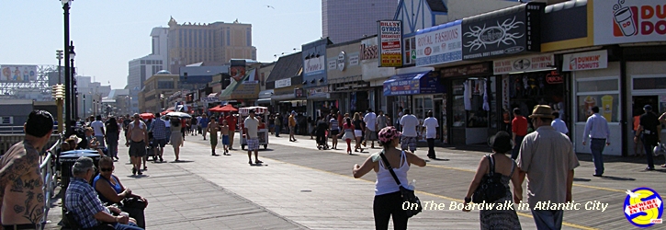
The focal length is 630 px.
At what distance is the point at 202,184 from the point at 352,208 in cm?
448

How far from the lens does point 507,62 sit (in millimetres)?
22469

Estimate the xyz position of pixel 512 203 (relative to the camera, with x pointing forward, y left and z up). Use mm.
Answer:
(6062, -1723, -853)

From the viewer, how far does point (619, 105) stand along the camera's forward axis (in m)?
18.6

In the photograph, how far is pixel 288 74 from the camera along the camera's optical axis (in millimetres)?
48656

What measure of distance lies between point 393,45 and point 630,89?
13046 millimetres

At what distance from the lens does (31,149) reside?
209 inches

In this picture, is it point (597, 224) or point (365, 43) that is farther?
point (365, 43)

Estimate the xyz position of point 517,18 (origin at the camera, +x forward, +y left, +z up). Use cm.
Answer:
(2069, -606, 315)

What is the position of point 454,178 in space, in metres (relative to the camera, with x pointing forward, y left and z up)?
(14.41, -2.77, -1.44)

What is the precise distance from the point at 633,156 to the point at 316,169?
920 cm

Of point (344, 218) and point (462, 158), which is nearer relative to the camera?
point (344, 218)

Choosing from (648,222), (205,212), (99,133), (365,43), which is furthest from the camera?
(365,43)

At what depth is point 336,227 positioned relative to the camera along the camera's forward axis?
8688 millimetres

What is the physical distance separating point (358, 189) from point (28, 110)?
171 ft

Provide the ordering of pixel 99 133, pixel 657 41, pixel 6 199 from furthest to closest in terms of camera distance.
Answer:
pixel 99 133 > pixel 657 41 > pixel 6 199

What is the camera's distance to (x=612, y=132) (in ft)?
61.8

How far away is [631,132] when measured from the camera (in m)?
18.5

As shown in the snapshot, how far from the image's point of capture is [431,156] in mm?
19672

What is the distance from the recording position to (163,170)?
679 inches

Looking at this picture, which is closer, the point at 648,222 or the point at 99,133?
the point at 648,222

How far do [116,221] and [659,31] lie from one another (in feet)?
52.9

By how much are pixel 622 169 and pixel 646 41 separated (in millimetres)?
4470
